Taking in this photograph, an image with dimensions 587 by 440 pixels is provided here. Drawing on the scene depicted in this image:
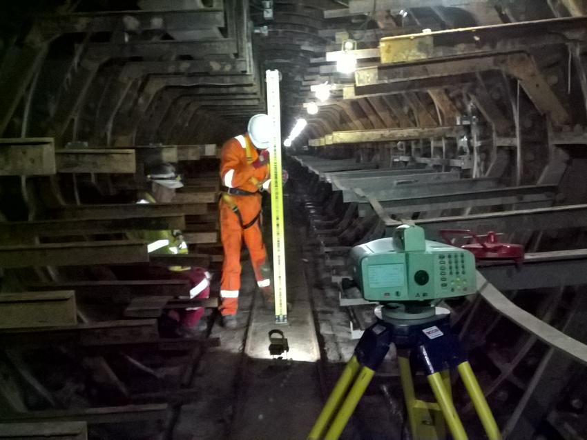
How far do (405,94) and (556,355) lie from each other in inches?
277

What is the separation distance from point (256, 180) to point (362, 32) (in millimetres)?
1824

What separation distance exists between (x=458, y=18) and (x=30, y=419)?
4730 millimetres

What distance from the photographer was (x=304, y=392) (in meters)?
3.87

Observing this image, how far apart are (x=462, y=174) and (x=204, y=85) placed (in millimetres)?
3457

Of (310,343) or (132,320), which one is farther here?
(310,343)

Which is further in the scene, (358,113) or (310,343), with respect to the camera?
(358,113)

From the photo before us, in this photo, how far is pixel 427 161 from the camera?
9.12 meters

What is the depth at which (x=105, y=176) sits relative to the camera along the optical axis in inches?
199

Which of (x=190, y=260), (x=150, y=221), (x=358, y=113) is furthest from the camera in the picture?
(x=358, y=113)

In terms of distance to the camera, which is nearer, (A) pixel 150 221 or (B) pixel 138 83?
(A) pixel 150 221

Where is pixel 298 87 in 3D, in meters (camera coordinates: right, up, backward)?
(0.11, 2.72, -11.80)

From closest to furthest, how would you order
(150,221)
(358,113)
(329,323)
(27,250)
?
1. (27,250)
2. (150,221)
3. (329,323)
4. (358,113)

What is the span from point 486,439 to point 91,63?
148 inches

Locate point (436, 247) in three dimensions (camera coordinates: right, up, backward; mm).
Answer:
(587, -115, -2348)

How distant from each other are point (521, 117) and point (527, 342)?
116 inches

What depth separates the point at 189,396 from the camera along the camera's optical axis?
3809mm

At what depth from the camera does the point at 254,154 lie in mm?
5457

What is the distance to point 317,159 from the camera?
1955 centimetres

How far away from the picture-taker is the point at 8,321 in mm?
2195

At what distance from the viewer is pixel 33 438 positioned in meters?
1.87

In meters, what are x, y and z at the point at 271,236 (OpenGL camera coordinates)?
(-0.39, -0.30, -10.00)

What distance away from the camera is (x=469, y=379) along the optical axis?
7.55 feet
